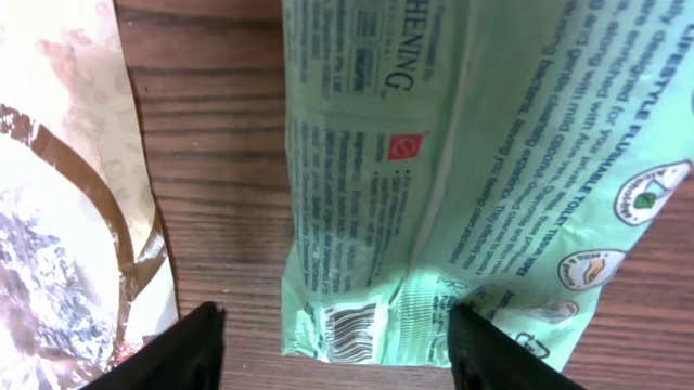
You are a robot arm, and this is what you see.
### Should the hand be moved left or right to match up with the snack bag at [88, 301]?
left

### Compute the depth of the snack bag at [88, 301] in camera coordinates.
about 10 cm

